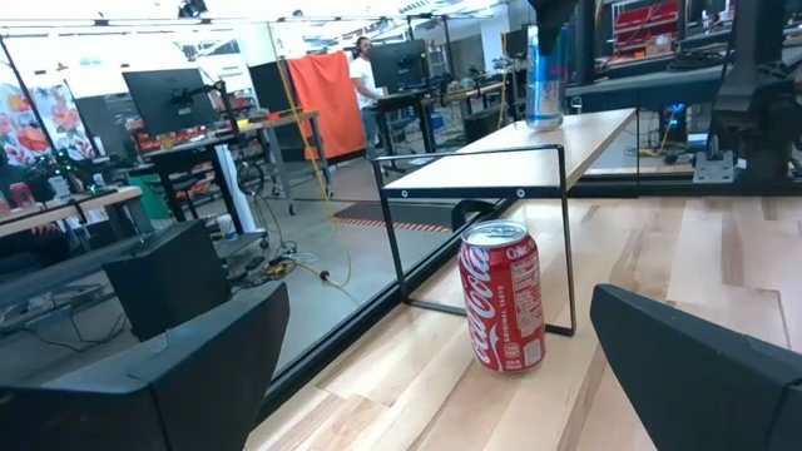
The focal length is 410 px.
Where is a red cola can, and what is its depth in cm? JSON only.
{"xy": [499, 264], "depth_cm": 31.0}
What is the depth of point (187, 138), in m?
3.242
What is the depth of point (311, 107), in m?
4.893
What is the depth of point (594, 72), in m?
1.036
